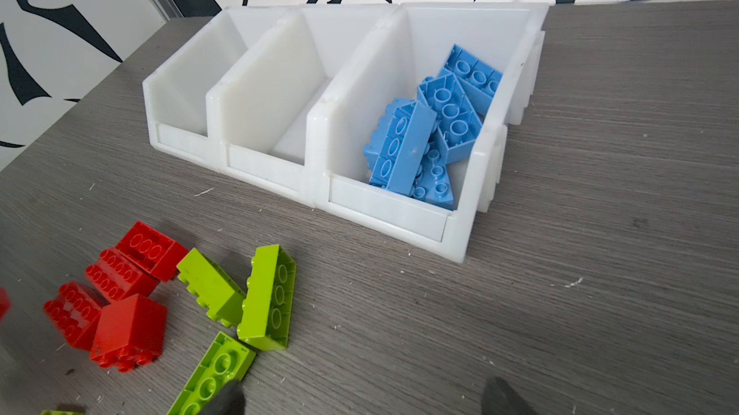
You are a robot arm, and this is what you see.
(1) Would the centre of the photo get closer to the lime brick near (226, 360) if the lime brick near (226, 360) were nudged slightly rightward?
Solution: yes
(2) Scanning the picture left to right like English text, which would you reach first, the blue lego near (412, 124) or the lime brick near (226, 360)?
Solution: the lime brick
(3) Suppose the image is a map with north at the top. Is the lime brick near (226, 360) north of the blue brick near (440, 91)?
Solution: no
